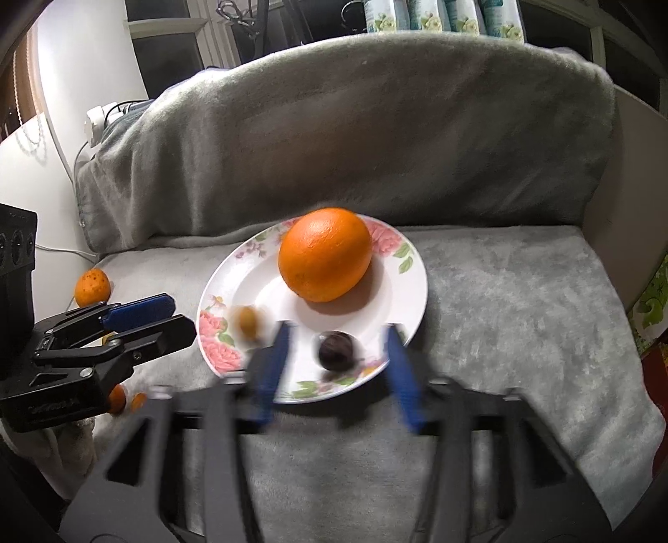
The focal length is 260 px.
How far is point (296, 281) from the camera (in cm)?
17.6
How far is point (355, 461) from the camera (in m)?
0.115
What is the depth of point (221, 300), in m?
0.203
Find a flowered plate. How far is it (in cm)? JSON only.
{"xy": [390, 293], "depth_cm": 18.4}
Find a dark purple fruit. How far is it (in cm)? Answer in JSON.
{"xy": [335, 353], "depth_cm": 13.6}
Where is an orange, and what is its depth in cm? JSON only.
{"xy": [325, 249], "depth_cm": 16.9}
